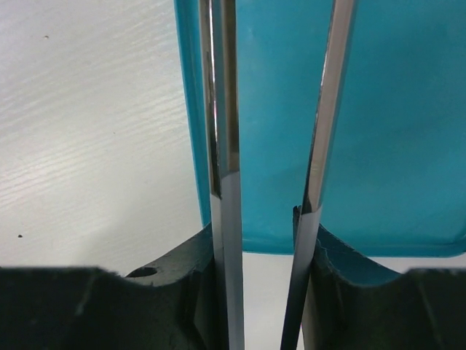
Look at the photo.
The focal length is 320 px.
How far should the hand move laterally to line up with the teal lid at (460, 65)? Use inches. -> 3.9 right
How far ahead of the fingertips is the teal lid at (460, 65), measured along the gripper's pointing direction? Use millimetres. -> 61
